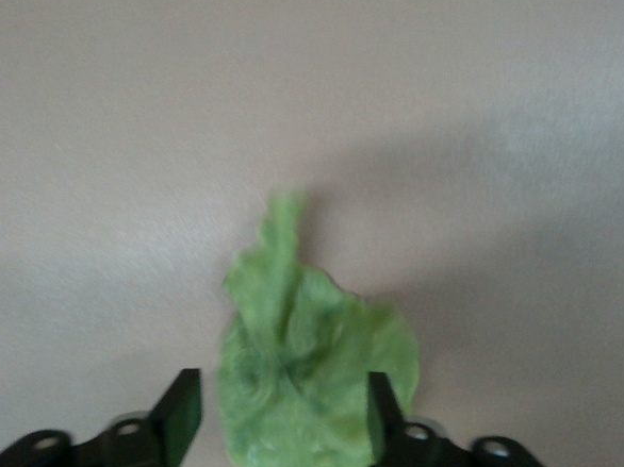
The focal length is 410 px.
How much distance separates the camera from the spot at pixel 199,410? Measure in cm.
Estimated at 15.9 centimetres.
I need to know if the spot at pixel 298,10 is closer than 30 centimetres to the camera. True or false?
True
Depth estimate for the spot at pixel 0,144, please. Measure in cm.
Close to 21.2 centimetres.
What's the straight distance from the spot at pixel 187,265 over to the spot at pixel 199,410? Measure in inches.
It comes to 3.0 inches.
